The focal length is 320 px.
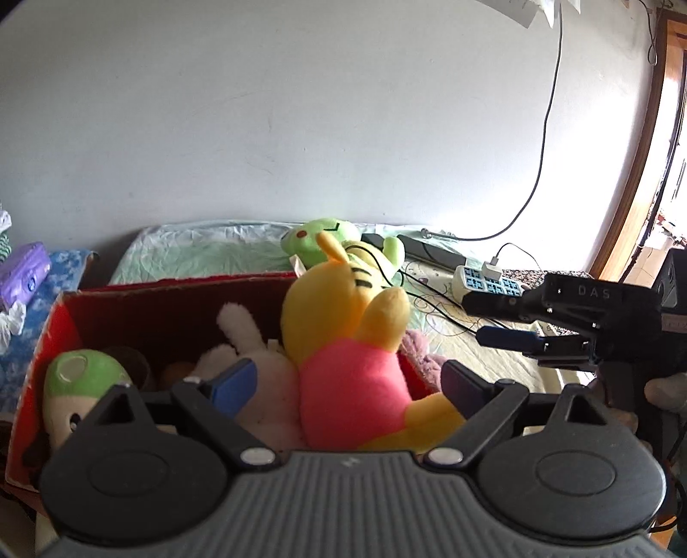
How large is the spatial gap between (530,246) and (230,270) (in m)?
0.944

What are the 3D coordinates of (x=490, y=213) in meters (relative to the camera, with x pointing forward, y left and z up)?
(0.834, -0.387, 0.206)

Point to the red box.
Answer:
(60, 318)

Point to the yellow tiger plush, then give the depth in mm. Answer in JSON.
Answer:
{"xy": [344, 344], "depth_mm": 195}

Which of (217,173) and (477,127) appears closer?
(217,173)

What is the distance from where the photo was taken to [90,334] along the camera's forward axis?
8.75 inches

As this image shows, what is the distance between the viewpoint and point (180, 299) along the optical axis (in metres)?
0.246

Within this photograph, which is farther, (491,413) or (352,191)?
(352,191)

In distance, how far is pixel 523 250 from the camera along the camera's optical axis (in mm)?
967

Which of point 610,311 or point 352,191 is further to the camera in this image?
point 352,191

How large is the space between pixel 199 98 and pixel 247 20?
17.6 centimetres

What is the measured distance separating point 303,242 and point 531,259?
0.876 metres

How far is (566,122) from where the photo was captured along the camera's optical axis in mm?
718

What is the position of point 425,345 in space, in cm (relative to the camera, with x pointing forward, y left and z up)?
(35.5, -8.2, -6.9)

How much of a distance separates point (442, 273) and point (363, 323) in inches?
18.03

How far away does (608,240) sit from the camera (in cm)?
108.3

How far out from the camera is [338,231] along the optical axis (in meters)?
0.511

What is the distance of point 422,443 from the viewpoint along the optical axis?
0.475 ft

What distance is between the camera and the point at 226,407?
4.14 inches
